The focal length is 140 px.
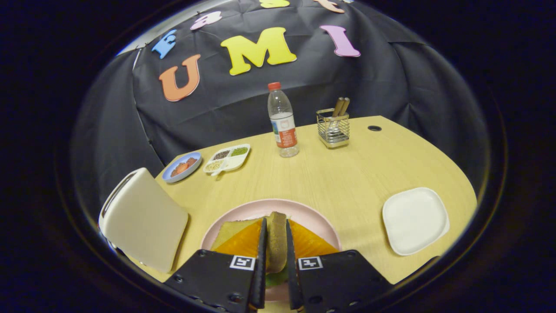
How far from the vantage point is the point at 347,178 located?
283 mm

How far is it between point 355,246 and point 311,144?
0.374m

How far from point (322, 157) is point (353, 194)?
0.161 m

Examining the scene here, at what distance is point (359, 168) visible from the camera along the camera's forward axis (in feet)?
0.989

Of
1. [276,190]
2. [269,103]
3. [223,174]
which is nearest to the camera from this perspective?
[276,190]

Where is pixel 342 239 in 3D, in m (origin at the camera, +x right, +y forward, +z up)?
(0.090, 0.162, -0.138)

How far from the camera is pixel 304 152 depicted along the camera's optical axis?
417 millimetres

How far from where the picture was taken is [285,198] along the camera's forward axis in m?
0.269

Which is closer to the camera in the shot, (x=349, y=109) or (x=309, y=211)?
(x=309, y=211)

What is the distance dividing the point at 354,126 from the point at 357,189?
414 mm

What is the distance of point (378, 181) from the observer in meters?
0.247

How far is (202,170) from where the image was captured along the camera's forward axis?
0.435m

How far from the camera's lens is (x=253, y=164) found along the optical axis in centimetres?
41.1

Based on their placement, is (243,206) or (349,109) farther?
(349,109)

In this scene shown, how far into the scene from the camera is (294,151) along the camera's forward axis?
15.85 inches

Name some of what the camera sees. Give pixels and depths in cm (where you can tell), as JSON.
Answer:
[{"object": "white compartment tray", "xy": [226, 158], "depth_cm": 44.5}, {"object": "cream toaster", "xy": [143, 217]}, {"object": "white square tray", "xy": [415, 220]}, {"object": "pink plate", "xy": [261, 207], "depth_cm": 23.4}, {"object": "water bottle", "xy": [282, 121]}]

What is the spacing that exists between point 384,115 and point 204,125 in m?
1.105

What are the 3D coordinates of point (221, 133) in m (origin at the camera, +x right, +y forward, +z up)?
(-0.344, 0.736, 0.171)
